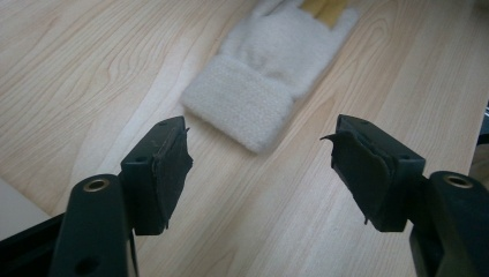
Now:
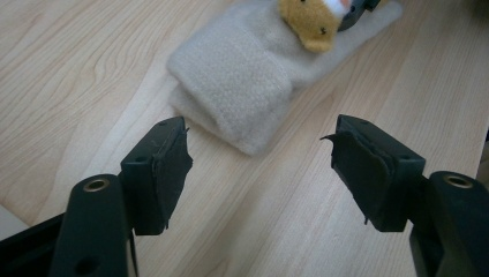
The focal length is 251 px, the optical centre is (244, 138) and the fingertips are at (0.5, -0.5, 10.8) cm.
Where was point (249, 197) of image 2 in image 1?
[255, 193]
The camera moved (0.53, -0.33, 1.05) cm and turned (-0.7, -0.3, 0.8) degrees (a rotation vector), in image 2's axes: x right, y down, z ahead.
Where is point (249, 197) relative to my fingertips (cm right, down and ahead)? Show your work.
In image 1: (255, 193)
Lens distortion: small
Without the rotation = (255, 193) rotated by (0.7, 0.3, -0.8) degrees = (257, 190)
Shift in x = 257 - 249 = 8 px, too small to triangulate
Estimated depth ≈ 16.4 cm
Right of the camera = (x - centre x) * depth / focal length = (249 - 244) * 16.4 / 251 = 0.3 cm
Down from the camera = (y - centre y) * depth / focal length = (197 - 138) * 16.4 / 251 = 3.9 cm
From the fingertips = (right, down, depth) - fingertips = (0.3, 3.9, 16.4) - (0.5, -0.5, 10.8) = (-0.2, 4.4, 5.6) cm
Would the fingertips close on that exact spot? no
